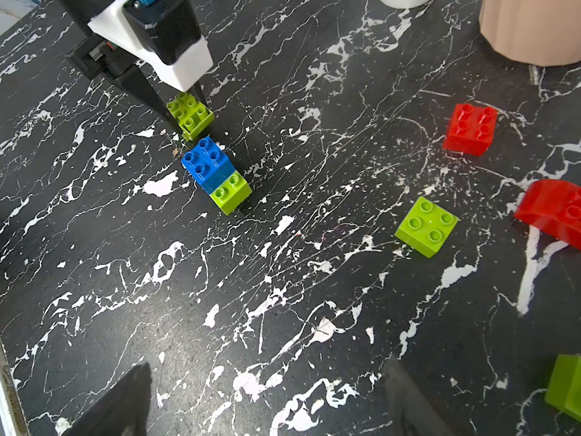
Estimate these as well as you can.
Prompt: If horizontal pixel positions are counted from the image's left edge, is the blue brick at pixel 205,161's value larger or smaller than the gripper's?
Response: smaller

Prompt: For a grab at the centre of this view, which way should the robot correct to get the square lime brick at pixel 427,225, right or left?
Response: right

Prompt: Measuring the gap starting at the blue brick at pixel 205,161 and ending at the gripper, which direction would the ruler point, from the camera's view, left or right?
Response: right

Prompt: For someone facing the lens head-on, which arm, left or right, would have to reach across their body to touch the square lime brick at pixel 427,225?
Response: right

